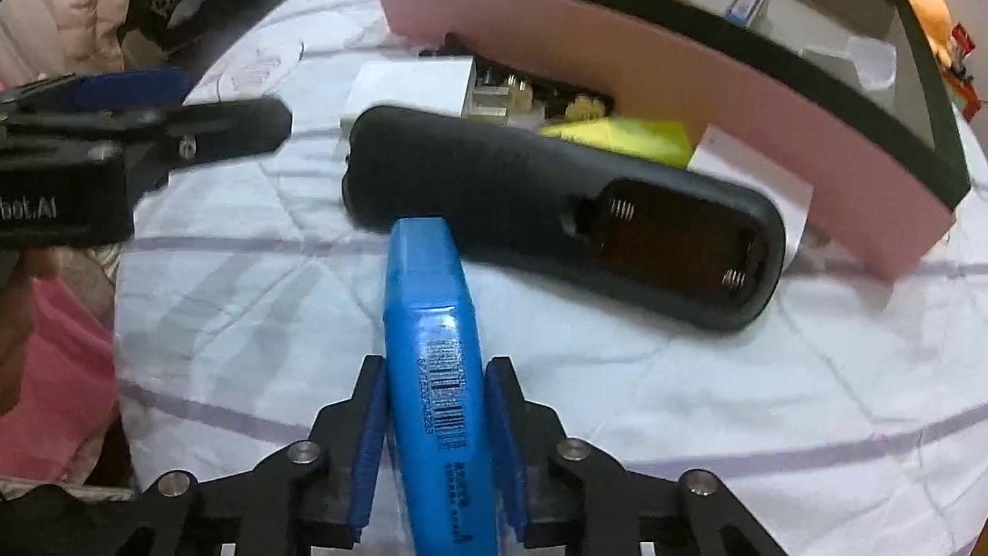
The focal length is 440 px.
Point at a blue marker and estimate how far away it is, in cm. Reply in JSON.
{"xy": [443, 461], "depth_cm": 9.6}
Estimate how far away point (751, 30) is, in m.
0.094
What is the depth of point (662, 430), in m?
0.101
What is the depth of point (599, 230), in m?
0.118
